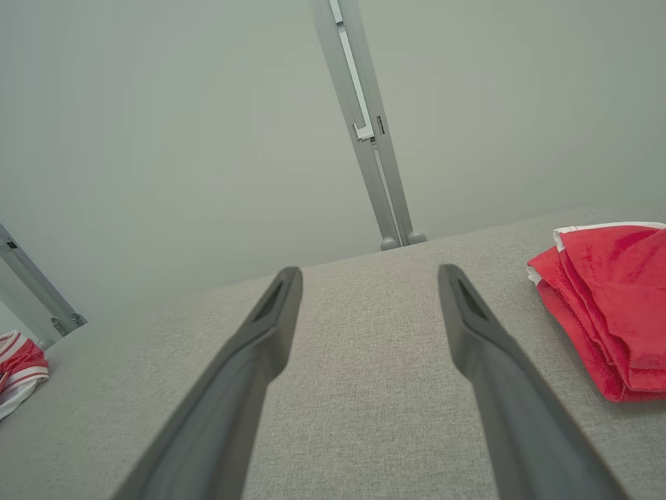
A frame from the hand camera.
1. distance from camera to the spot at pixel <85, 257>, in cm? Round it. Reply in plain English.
From the lens, the spot at pixel <85, 257> is about 97 cm away.
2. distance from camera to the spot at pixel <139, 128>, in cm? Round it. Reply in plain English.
From the lens, the spot at pixel <139, 128> is about 76 cm away.
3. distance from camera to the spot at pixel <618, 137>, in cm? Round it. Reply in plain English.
From the lens, the spot at pixel <618, 137> is about 61 cm away.
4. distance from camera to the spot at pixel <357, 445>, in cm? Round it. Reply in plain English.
From the lens, the spot at pixel <357, 445> is about 25 cm away.
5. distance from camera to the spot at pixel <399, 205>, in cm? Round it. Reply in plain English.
From the lens, the spot at pixel <399, 205> is about 76 cm away.
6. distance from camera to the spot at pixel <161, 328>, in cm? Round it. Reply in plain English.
From the lens, the spot at pixel <161, 328> is about 50 cm away.
